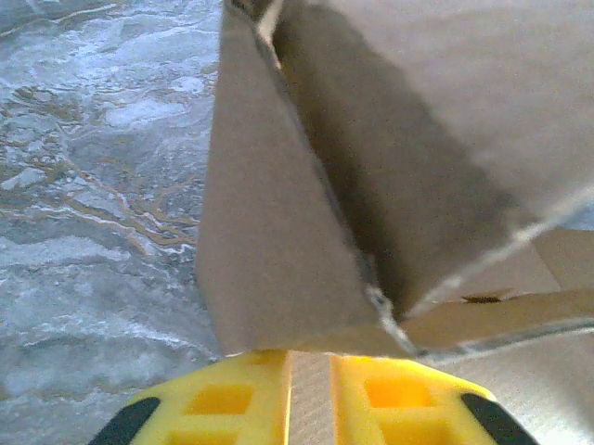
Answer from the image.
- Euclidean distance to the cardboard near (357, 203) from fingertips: 55 millimeters
